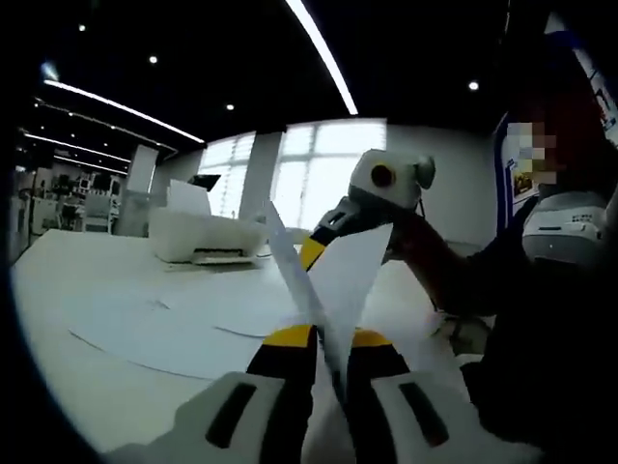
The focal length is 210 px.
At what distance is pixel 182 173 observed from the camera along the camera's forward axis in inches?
165.30

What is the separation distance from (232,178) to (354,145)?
7.669 ft

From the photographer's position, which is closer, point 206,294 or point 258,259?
point 206,294

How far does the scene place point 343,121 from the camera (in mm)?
2873

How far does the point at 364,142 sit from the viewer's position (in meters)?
2.765

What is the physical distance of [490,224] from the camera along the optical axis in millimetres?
2015

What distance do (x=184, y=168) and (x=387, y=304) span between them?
557.1cm

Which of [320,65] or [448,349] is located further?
[320,65]

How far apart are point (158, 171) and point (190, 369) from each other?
7.318m

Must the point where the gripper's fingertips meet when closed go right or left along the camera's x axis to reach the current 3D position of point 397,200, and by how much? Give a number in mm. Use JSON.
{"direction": "right", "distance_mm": 80}

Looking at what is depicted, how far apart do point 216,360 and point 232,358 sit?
0.057 ft

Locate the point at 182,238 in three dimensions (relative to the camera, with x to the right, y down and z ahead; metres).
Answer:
(-0.371, 0.018, 0.449)

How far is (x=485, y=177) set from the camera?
81.40 inches

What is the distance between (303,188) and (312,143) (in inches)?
30.63

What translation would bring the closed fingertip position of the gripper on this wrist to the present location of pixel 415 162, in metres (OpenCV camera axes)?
(0.103, -0.124, 0.069)

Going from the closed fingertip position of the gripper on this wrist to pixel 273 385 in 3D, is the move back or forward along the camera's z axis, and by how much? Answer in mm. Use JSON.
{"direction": "back", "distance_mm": 71}

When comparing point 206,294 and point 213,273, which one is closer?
point 206,294

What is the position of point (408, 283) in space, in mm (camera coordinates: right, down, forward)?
(328, 198, 706)

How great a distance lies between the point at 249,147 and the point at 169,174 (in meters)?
3.196

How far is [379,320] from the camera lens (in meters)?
0.328

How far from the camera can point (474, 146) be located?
84.11 inches

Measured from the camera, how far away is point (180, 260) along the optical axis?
1.548ft

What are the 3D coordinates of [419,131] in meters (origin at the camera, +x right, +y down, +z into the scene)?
(1.420, -1.454, 2.473)

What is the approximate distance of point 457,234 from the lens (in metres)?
2.203

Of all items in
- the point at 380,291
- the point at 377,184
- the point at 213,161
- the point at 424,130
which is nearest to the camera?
the point at 377,184

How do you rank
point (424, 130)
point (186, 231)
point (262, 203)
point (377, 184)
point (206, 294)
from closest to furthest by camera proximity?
1. point (377, 184)
2. point (206, 294)
3. point (186, 231)
4. point (424, 130)
5. point (262, 203)

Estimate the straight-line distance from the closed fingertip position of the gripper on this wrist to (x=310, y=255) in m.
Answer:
0.056
